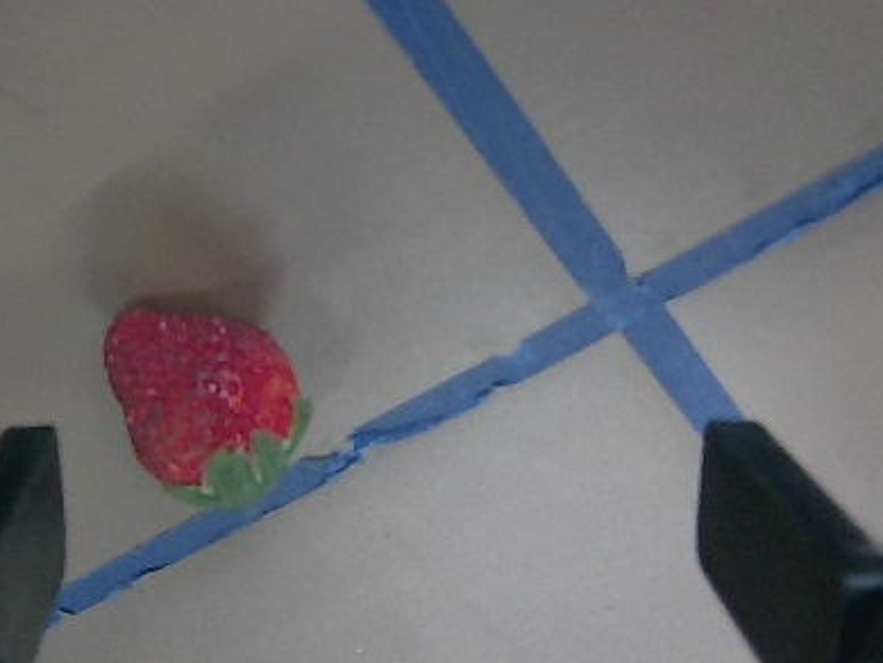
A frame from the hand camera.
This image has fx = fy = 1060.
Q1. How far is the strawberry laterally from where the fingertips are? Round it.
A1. 3 cm to the left

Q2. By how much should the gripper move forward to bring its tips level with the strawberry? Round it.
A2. approximately 2 cm

